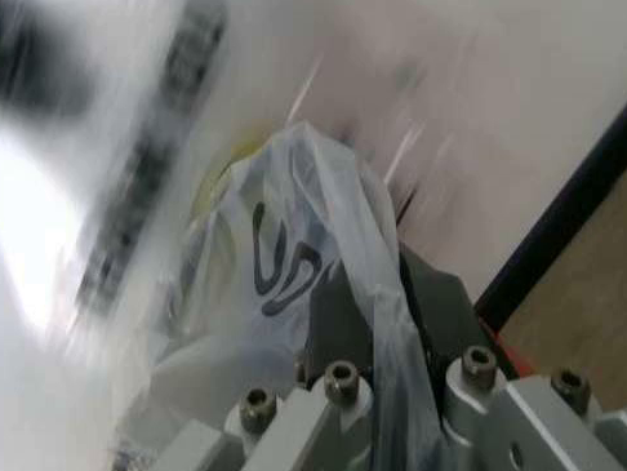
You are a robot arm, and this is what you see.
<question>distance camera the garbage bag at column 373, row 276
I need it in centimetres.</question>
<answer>11.4 centimetres</answer>
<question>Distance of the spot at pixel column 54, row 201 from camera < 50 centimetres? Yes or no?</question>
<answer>Yes</answer>
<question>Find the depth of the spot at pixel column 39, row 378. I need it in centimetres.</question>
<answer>48.7 centimetres</answer>
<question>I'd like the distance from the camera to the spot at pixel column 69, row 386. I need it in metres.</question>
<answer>0.497 metres</answer>
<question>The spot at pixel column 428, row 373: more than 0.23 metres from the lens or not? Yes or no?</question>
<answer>No</answer>
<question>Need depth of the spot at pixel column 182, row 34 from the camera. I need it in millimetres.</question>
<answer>319 millimetres</answer>
